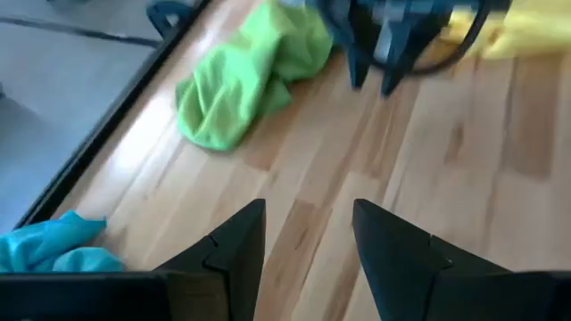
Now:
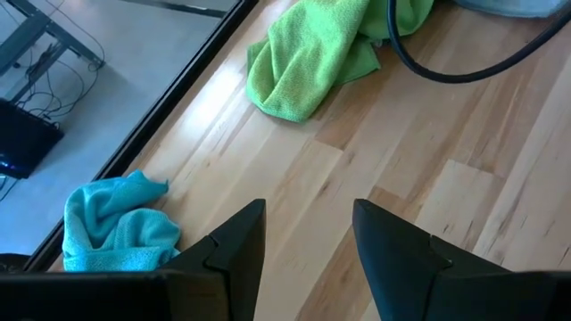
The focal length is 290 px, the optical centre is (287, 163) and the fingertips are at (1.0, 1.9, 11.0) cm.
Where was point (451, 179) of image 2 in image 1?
[351, 186]
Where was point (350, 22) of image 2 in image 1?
[264, 64]
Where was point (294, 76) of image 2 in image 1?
[220, 110]
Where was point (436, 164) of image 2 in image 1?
[340, 176]
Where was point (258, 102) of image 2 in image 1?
[189, 135]
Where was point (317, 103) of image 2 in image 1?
[242, 133]
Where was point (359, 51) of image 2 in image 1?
[274, 87]
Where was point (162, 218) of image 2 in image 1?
[104, 253]
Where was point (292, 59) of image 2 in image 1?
[217, 96]
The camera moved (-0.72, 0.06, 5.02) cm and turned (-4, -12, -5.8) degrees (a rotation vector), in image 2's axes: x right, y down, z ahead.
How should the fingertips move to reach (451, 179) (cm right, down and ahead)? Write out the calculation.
In image 1: (351, 186)
Lens distortion: small
Without the rotation = (351, 186) rotated by (4, 12, 5.8) degrees = (416, 177)
Parallax in x = 416 - 451 = -35 px
Pixels from centre = 416 - 287 = 129 px
Depth = (focal length × move right - pixels from centre × move ahead) / parallax = (290 × (-0.72) - 129 × 5.02) / (-35) = (-208.8 - 647.58) / (-35) = -856.38 / (-35) = 24.5 cm
Right of the camera ≈ 14.0 cm
Down from the camera ≈ 1.4 cm
From the fingertips = (right, down, depth) - fingertips = (14.0, 1.4, 24.5) - (1.0, 1.9, 11.0) = (13.0, -0.5, 13.5) cm
Between the fingers? no
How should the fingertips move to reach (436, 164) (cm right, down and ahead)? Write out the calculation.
In image 1: (340, 176)
Lens distortion: small
Without the rotation = (340, 176) rotated by (4, 12, 5.8) degrees = (405, 165)
Parallax in x = 405 - 436 = -31 px
Pixels from centre = 405 - 287 = 118 px
Depth = (focal length × move right - pixels from centre × move ahead) / parallax = (290 × (-0.72) - 118 × 5.02) / (-31) = (-208.8 - 592.36) / (-31) = -801.16 / (-31) = 25.8 cm
Right of the camera = (x - centre x) × depth / focal length = (436 - 287) × 25.8 / 290 = 13.3 cm
Down from the camera = (y - centre y) × depth / focal length = (164 - 163) × 25.8 / 290 = 0.1 cm
From the fingertips = (right, down, depth) - fingertips = (13.3, 0.1, 25.8) - (1.0, 1.9, 11.0) = (12.3, -1.8, 14.8) cm
Between the fingers? no
